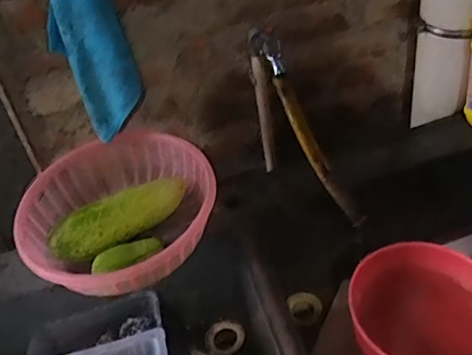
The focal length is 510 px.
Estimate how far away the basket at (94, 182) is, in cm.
73.1
